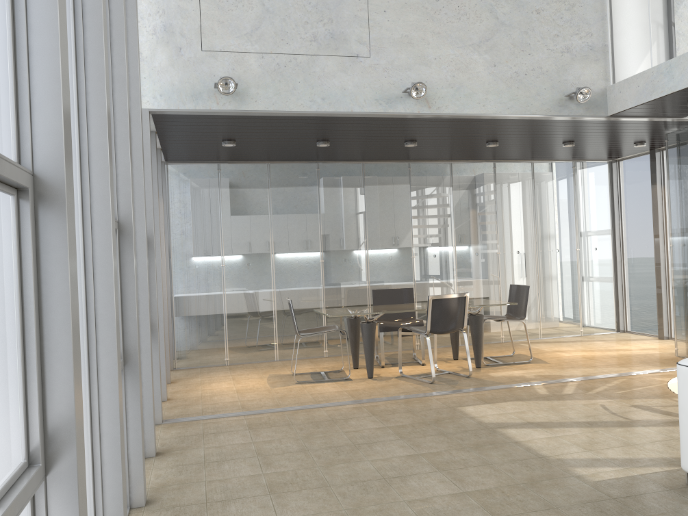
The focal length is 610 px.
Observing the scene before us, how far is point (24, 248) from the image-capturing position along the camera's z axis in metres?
1.58

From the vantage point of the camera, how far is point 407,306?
23.6 ft

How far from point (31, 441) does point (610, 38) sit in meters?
6.53

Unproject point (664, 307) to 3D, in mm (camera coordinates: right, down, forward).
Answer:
(4523, 700, 8565)

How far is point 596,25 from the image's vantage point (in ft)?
20.5

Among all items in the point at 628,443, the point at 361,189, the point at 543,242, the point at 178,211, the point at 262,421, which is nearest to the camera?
the point at 628,443

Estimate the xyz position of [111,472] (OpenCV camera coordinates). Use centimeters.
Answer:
(-96, 89, 252)

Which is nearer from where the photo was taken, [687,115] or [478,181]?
[687,115]

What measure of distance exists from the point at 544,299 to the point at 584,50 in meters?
4.09

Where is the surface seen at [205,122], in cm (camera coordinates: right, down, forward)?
(-132, -129, 578)

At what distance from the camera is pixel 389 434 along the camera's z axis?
4.60 meters

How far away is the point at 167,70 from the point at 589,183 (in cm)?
675

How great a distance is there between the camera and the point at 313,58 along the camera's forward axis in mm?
5541

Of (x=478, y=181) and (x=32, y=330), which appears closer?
(x=32, y=330)

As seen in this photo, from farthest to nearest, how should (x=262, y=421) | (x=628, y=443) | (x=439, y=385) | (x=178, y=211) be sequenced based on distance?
(x=178, y=211) → (x=439, y=385) → (x=262, y=421) → (x=628, y=443)

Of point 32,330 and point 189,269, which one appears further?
point 189,269

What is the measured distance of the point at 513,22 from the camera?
603 cm

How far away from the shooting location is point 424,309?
6.80 meters

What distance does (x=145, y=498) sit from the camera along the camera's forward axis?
3.46 metres

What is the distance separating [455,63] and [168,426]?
4244 millimetres

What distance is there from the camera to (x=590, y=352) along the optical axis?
783 cm

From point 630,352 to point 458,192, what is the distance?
10.3 feet

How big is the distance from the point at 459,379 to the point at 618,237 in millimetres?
4558
